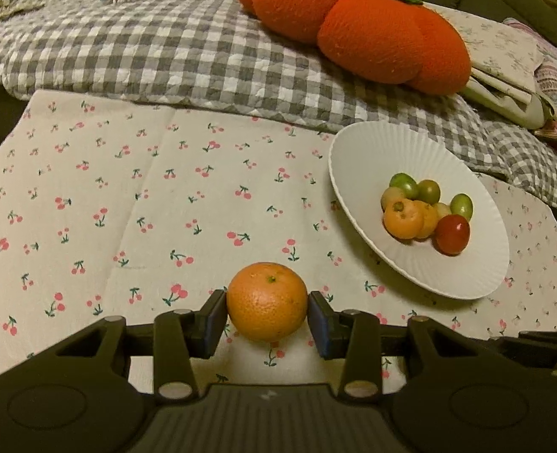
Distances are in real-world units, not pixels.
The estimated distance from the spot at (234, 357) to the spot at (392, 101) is 0.355m.
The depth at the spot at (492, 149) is 0.400m.
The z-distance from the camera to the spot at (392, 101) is 0.372m.
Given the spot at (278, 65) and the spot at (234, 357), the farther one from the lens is the spot at (278, 65).
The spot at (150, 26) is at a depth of 0.306m.
